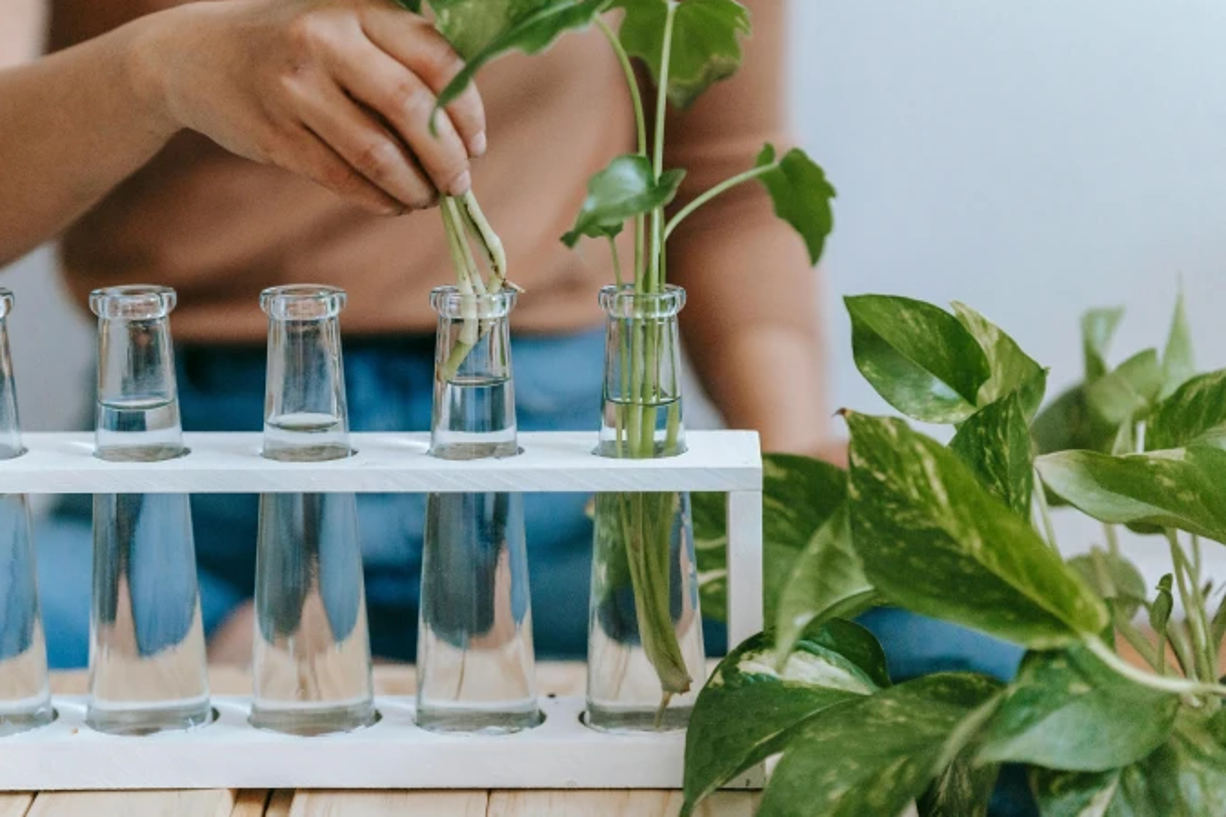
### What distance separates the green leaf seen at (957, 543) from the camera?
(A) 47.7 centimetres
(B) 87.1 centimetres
B

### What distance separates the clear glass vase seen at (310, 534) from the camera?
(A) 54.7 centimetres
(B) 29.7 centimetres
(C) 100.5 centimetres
C

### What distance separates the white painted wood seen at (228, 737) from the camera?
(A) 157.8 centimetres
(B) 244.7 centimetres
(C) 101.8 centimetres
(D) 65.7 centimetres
C

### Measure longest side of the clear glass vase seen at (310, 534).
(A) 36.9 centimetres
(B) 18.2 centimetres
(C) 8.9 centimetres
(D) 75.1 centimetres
B

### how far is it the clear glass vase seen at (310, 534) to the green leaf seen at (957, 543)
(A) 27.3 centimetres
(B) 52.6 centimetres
A

